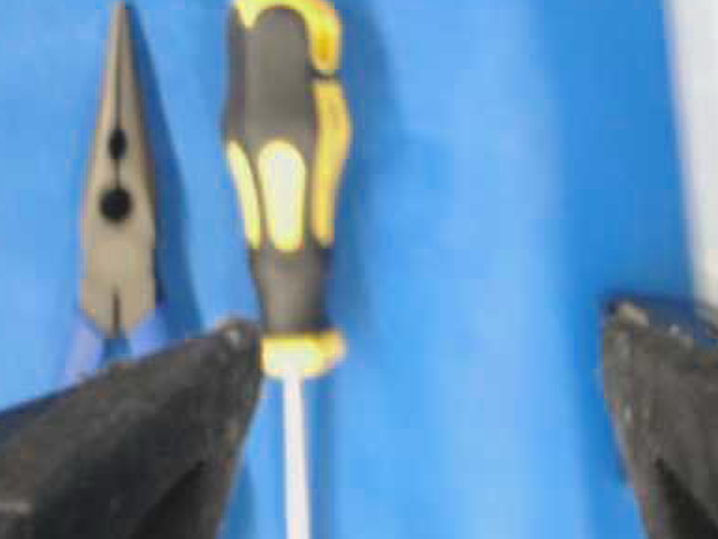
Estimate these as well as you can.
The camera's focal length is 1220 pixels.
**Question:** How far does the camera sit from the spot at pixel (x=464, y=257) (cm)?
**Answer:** 28.8 cm

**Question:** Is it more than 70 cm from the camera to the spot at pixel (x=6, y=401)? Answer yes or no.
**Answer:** No

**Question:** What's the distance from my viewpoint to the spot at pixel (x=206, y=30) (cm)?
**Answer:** 27.9 cm

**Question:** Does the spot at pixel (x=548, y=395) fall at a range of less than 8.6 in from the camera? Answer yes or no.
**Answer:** No

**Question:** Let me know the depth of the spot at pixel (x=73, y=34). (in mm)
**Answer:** 279 mm

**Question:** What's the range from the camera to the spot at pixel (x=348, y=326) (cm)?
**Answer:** 28.9 cm

